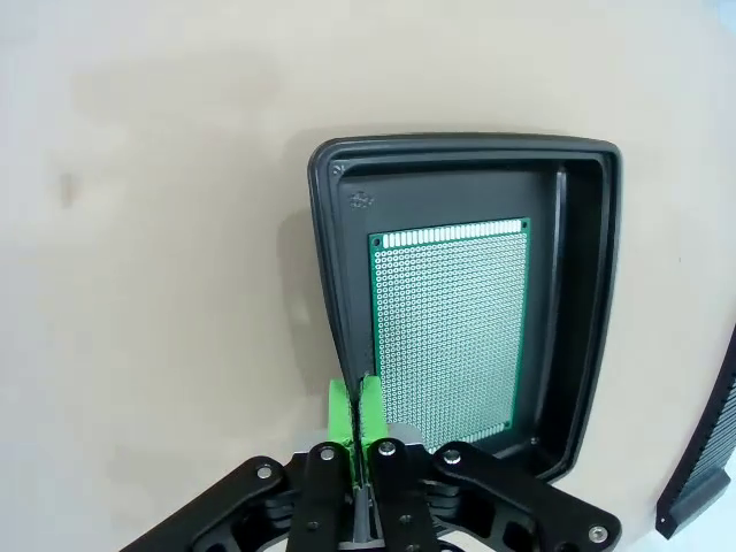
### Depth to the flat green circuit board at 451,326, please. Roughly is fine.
17 centimeters

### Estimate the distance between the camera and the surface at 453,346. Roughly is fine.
17 centimeters

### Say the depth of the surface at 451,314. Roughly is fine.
17 centimeters

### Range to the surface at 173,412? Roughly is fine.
16 centimeters

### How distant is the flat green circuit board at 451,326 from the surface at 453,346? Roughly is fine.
1 centimeter

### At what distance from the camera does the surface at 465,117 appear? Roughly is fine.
16 centimeters

